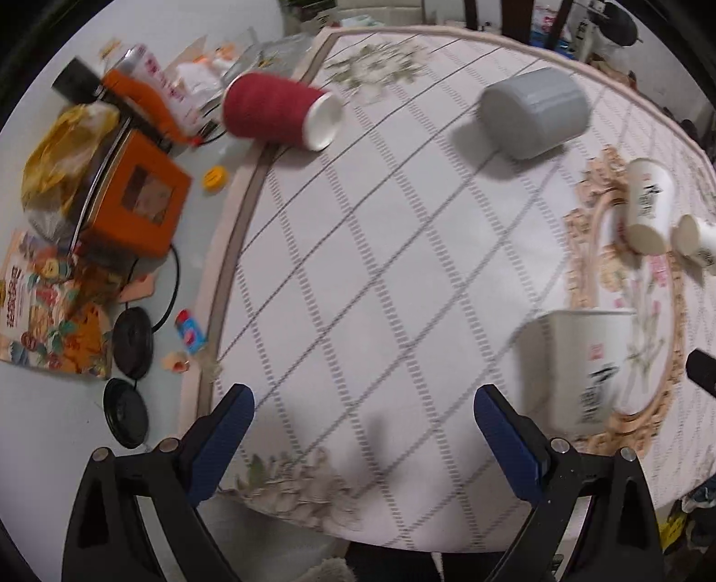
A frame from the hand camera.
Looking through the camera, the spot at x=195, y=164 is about 310 mm away.
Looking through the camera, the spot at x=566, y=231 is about 203 mm away.
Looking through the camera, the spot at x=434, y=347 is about 205 mm away.
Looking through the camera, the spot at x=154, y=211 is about 249 mm away.
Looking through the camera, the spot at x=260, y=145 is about 284 mm away.
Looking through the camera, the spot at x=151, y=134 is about 287 mm away.
